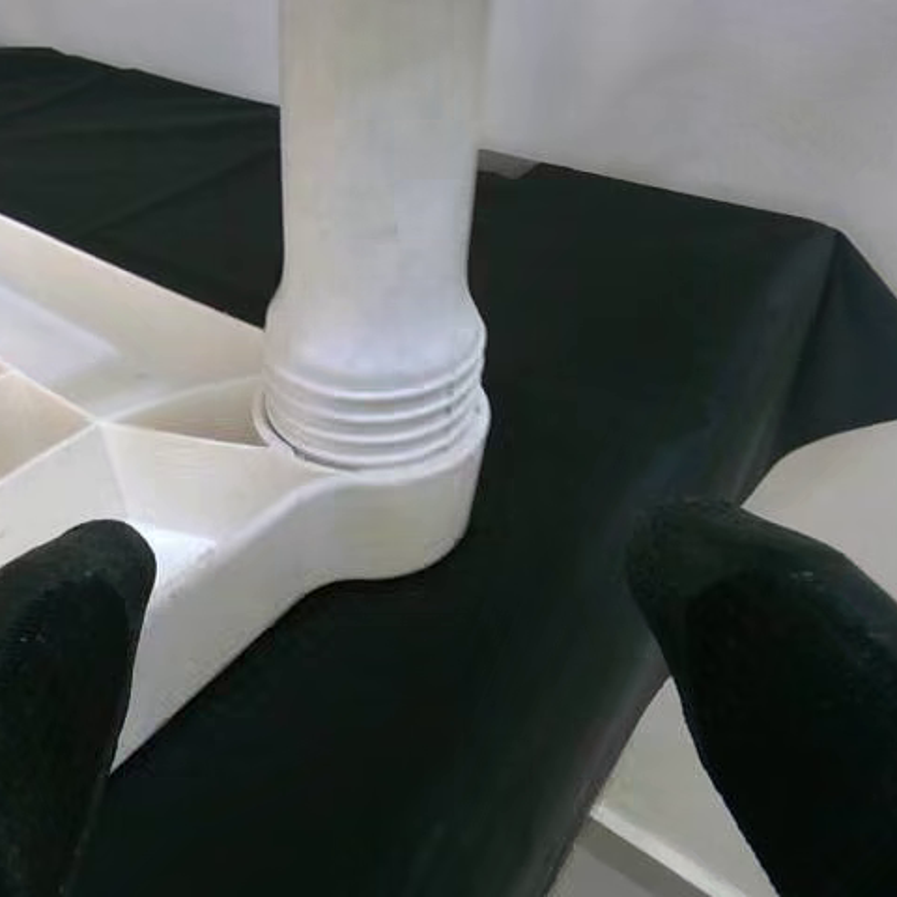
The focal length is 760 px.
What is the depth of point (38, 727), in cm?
6.7
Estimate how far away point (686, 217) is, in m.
0.378
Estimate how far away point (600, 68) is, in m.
0.392
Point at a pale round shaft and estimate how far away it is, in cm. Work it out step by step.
Position in the image: (374, 322)
Endpoints: (285, 229), (468, 235)
Size in the image = sqrt((468 - 285)^2 + (235 - 229)^2) = 183 px
Real size ≈ 3.8 cm
Distance from the camera = focal length * real size / size in the image = 760 * 3.8 / 183 = 15.8 cm
